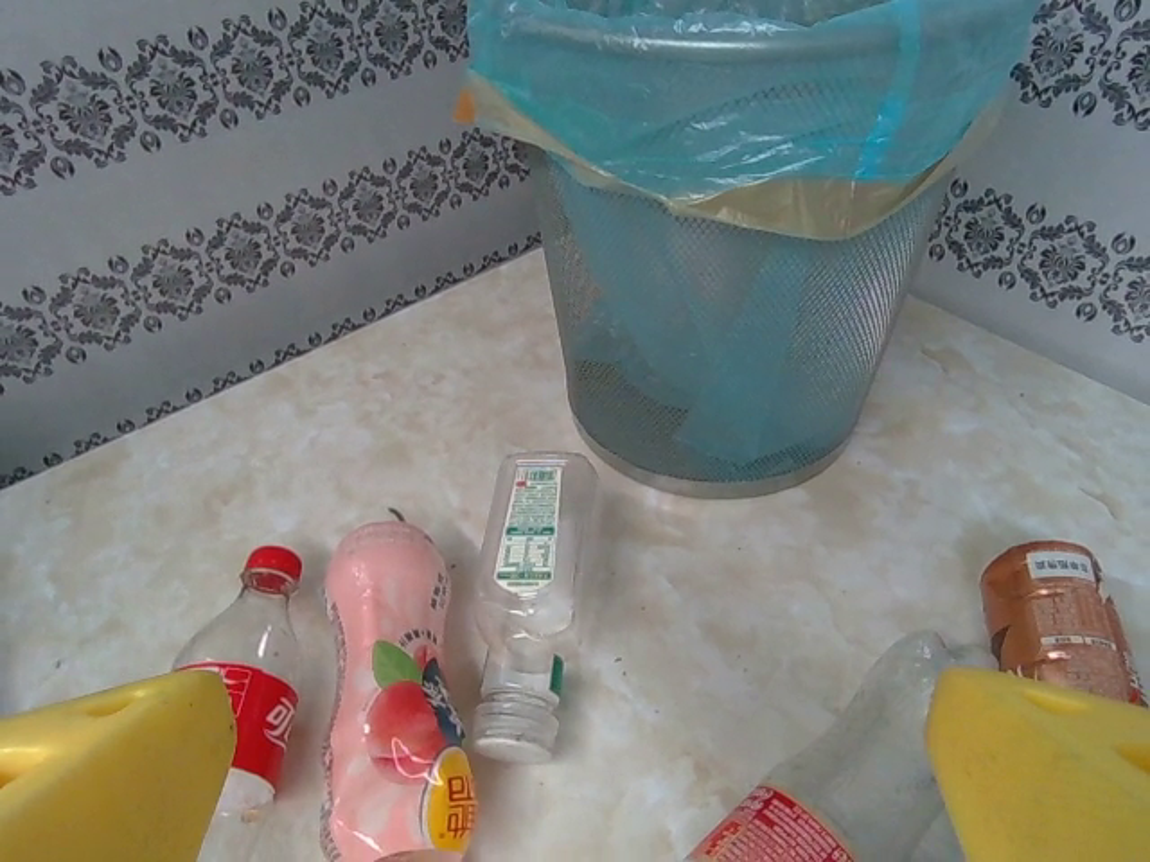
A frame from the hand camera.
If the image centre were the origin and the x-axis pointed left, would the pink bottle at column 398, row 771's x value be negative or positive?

positive

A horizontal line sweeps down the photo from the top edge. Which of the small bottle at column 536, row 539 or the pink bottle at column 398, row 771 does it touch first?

the small bottle

